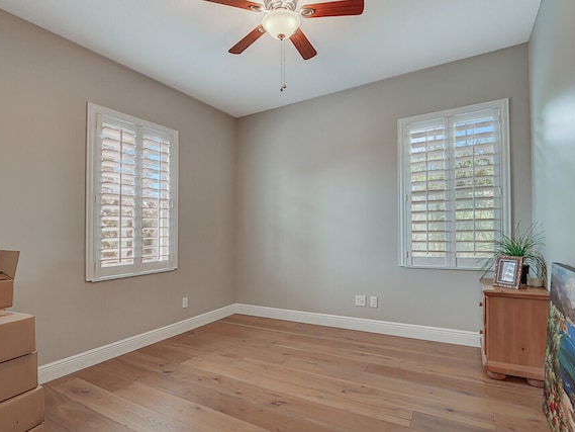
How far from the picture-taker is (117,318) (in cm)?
313

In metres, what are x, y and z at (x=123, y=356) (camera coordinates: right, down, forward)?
(-1.55, 1.33, 3.09)

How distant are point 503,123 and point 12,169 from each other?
13.6ft

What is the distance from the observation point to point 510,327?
2491 millimetres

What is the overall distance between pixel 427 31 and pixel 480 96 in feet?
2.96

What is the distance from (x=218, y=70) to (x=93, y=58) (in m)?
1.14

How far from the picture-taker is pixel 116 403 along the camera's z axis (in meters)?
2.24

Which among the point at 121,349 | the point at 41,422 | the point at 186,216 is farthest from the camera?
the point at 186,216

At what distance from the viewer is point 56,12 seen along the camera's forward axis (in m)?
2.42

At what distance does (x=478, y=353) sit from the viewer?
10.1 ft

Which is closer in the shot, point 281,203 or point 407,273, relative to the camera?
point 407,273

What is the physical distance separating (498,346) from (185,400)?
234 cm

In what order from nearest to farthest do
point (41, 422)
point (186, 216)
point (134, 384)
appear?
point (41, 422) < point (134, 384) < point (186, 216)

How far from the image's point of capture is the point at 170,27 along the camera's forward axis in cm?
265

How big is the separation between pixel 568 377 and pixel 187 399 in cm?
225

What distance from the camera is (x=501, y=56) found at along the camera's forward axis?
10.3ft

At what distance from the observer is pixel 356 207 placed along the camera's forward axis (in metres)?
3.86

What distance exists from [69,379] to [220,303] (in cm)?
205

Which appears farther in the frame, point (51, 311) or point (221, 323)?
point (221, 323)

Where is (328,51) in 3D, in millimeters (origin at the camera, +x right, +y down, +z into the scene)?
(380, -1525, 3064)

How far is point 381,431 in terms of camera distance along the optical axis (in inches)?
76.6

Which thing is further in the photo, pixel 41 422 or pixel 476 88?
pixel 476 88

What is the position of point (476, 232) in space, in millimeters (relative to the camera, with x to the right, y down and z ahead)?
(1802, 154, 3202)
